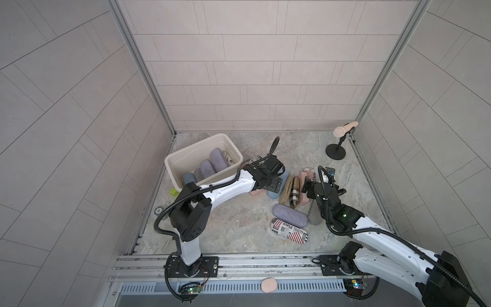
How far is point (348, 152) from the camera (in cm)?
111.8
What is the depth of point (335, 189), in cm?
59.8
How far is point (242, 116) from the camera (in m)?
1.181
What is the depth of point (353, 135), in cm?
126.0
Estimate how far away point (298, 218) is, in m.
0.841
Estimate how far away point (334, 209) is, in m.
0.598
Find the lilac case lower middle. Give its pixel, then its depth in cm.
(207, 170), 94.5 cm
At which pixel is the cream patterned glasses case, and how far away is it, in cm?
(229, 161), 99.2 cm
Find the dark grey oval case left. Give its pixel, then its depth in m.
(198, 175), 0.975 m
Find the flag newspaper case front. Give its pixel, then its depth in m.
(297, 235), 0.792 m
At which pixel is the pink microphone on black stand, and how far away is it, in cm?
(337, 152), 110.2 cm
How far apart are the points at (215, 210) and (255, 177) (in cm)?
39.6
